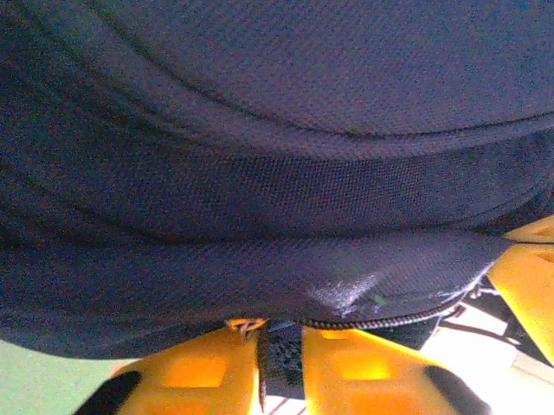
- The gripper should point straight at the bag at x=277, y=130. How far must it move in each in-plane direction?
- 0.1 in to the left and 2.3 in up in the gripper's own frame.
